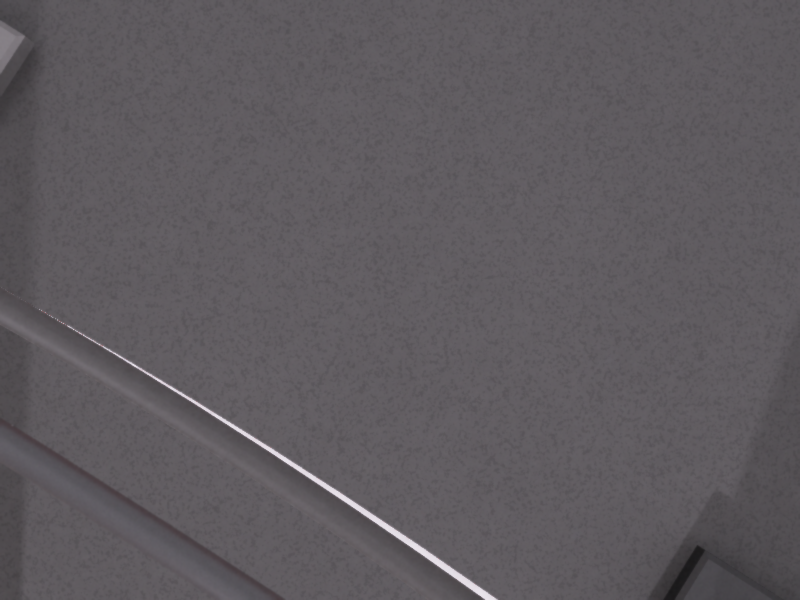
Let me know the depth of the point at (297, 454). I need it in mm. 415 mm.
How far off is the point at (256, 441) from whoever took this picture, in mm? 270 mm.
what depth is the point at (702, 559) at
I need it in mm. 399 mm.
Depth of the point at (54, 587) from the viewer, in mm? 413 mm.
